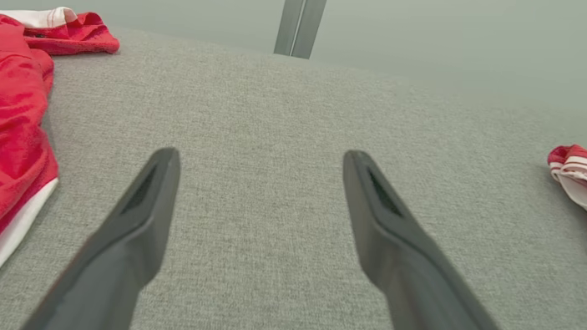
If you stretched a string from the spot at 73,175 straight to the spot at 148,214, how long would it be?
0.189 meters

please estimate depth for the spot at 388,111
0.397 meters

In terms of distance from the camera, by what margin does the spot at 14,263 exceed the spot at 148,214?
0.108 meters

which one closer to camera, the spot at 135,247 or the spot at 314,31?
The spot at 135,247

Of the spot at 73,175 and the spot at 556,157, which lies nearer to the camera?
The spot at 73,175

